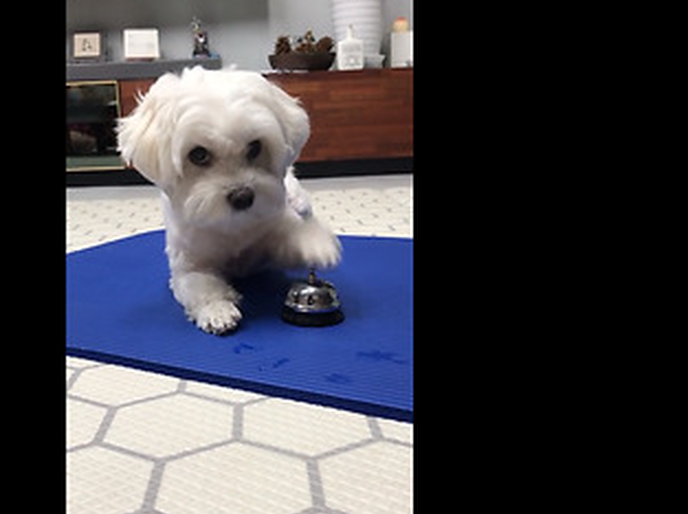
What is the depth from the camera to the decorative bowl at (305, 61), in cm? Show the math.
Edge pixels: (269, 63), (334, 61)
True size across the line of sight ≈ 38.6 cm
Apparent size = √((334 − 269)² + (63 − 61)²) = 65 px
Focal length ≈ 720 px
Depth = focal length × true size ÷ apparent size = 720 × 38.6 ÷ 65 = 427.6 cm
